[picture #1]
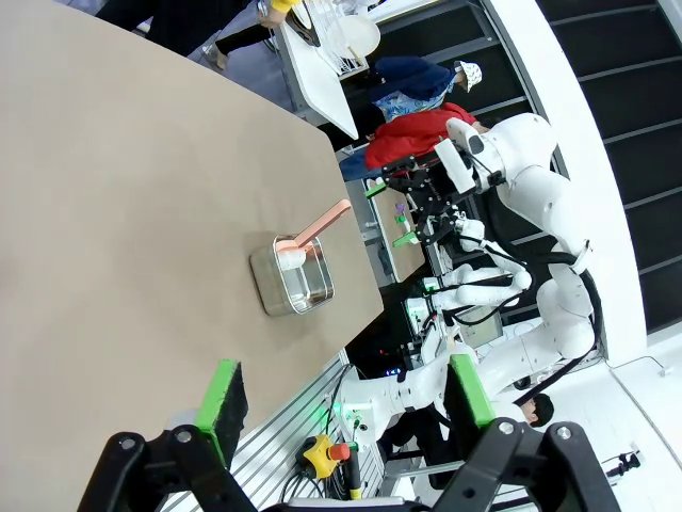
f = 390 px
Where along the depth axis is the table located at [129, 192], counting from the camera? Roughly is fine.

~397 mm

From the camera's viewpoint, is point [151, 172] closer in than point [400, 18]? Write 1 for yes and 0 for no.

1

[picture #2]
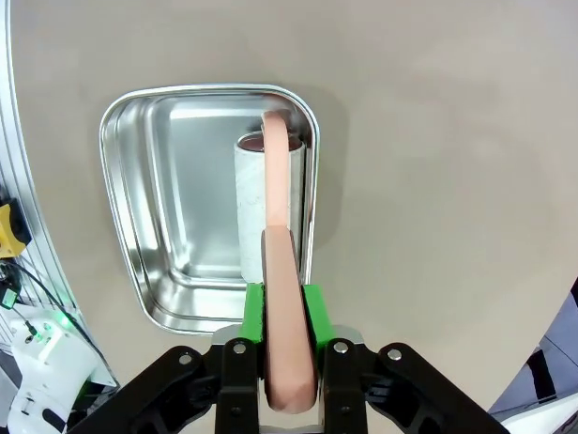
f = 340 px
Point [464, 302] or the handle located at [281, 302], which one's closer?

the handle located at [281, 302]

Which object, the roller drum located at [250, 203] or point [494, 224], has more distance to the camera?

point [494, 224]

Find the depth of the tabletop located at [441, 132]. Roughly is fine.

~233 mm

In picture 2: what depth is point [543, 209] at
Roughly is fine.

~265 mm

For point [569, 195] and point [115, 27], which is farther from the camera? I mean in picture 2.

point [569, 195]

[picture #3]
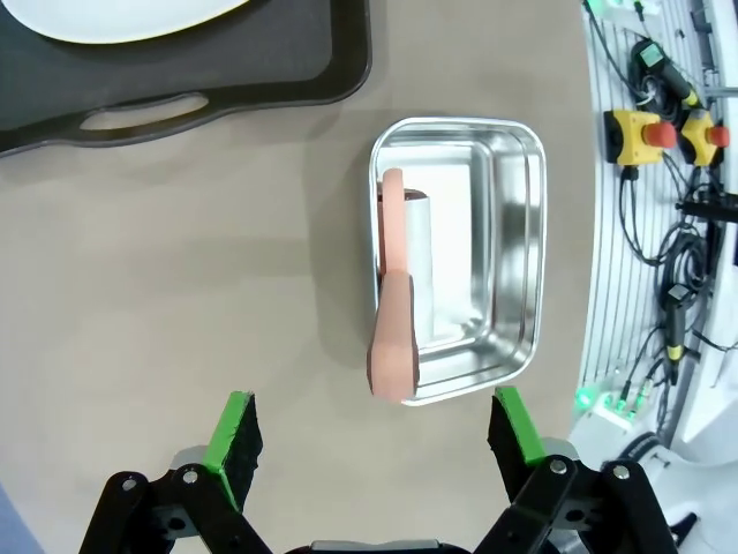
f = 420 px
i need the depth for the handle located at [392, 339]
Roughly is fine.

~214 mm

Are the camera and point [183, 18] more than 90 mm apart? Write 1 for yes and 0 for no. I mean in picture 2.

1

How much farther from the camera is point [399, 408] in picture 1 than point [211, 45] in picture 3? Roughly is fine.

770 mm

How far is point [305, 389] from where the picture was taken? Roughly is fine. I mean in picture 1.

~907 mm

